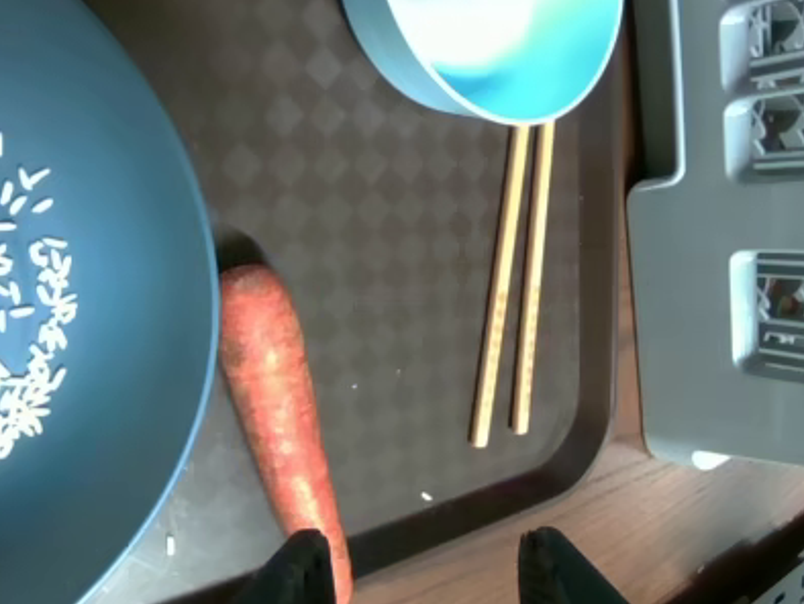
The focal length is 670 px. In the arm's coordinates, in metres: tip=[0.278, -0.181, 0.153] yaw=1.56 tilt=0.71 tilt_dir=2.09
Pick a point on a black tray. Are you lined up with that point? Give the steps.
Black tray: at (352, 180)
Where the gripper would land, going straight down: (177, 401)
Error right in the image: about 0.079 m
Error up in the image: about 0.070 m
Image right, in the arm's axes = (cos(yaw), sin(yaw)) = (cos(1.56), sin(1.56)) = (0.011, 1.000)
Image up, in the arm's axes = (-sin(yaw), cos(yaw)) = (-1.000, 0.011)
Move = error right * image right + error up * image up = 0.079 * (0.011, 1.000) + 0.070 * (-1.000, 0.011) = (-0.069, 0.080) m
New position = tip + move = (0.278, -0.181) + (-0.069, 0.080) = (0.209, -0.101) m
Length of the move = sqrt((-0.069)^2 + 0.080^2) = 0.106 m
Lined up (within 0.02 m)? 0.106 >= 0.02, so no
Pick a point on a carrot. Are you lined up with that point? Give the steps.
Carrot: at (262, 339)
Where the gripper would land, going straight down: (177, 401)
Error right in the image: about 0.033 m
Error up in the image: about 0.013 m
Image right, in the arm's axes = (cos(yaw), sin(yaw)) = (cos(1.56), sin(1.56)) = (0.011, 1.000)
Image up, in the arm's axes = (-sin(yaw), cos(yaw)) = (-1.000, 0.011)
Move = error right * image right + error up * image up = 0.033 * (0.011, 1.000) + 0.013 * (-1.000, 0.011) = (-0.013, 0.033) m
New position = tip + move = (0.278, -0.181) + (-0.013, 0.033) = (0.265, -0.148) m
Length of the move = sqrt((-0.013)^2 + 0.033^2) = 0.035 m
Lined up (within 0.02 m)? 0.035 >= 0.02, so no
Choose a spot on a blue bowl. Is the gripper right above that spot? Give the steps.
Blue bowl: at (484, 31)
Where the gripper would land, going straight down: (177, 401)
Error right in the image: about 0.139 m
Error up in the image: about 0.135 m
Image right, in the arm's axes = (cos(yaw), sin(yaw)) = (cos(1.56), sin(1.56)) = (0.011, 1.000)
Image up, in the arm's axes = (-sin(yaw), cos(yaw)) = (-1.000, 0.011)
Move = error right * image right + error up * image up = 0.139 * (0.011, 1.000) + 0.135 * (-1.000, 0.011) = (-0.133, 0.140) m
New position = tip + move = (0.278, -0.181) + (-0.133, 0.140) = (0.145, -0.041) m
Length of the move = sqrt((-0.133)^2 + 0.140^2) = 0.193 m
Lined up (within 0.02 m)? 0.193 >= 0.02, so no
